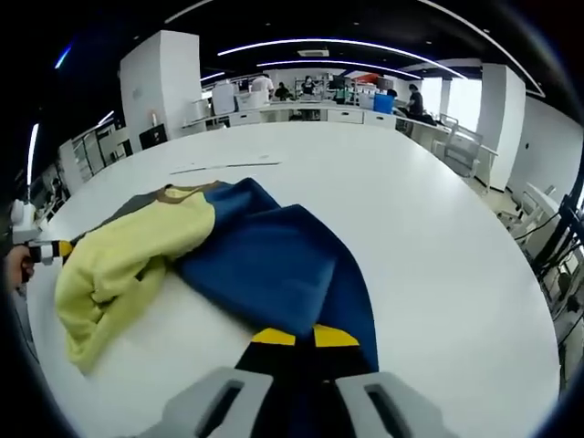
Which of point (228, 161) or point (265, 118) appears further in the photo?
point (265, 118)

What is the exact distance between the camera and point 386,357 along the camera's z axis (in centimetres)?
10.3

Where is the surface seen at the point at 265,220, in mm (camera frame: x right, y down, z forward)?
(-35, -15, 184)

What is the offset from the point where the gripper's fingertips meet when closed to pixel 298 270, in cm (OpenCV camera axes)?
(-1.3, -3.0, 1.1)

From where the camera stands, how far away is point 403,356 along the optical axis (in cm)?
10.1

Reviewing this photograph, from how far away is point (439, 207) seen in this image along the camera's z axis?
23.6 cm

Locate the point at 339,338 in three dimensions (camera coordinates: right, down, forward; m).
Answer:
(0.020, 0.055, 0.090)

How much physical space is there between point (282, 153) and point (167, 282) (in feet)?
1.152

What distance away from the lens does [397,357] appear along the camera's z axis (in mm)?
101

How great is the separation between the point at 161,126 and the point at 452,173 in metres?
2.903

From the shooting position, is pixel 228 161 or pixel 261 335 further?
pixel 228 161

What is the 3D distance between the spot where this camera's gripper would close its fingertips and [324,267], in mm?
34

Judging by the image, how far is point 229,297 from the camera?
12.7 centimetres

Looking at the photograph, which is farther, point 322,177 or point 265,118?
point 265,118

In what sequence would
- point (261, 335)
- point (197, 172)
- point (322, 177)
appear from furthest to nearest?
point (197, 172) → point (322, 177) → point (261, 335)

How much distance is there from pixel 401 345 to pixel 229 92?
2.558 metres

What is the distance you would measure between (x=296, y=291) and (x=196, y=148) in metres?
0.646

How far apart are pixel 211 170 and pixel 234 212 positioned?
23.1 cm

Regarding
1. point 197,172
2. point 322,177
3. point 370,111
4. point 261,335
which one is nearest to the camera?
point 261,335

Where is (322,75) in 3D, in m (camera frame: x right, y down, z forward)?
(0.672, -5.043, 4.486)

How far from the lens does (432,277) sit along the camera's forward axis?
148 millimetres

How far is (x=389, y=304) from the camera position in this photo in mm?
134

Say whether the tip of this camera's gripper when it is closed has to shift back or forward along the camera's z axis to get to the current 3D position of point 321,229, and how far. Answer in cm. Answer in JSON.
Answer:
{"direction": "forward", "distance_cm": 3.8}

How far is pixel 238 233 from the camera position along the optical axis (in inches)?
7.04

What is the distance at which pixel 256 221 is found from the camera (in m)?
0.187

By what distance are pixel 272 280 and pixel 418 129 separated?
318.3 centimetres

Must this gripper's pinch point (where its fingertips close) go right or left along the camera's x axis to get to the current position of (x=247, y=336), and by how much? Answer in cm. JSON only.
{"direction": "left", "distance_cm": 4.9}
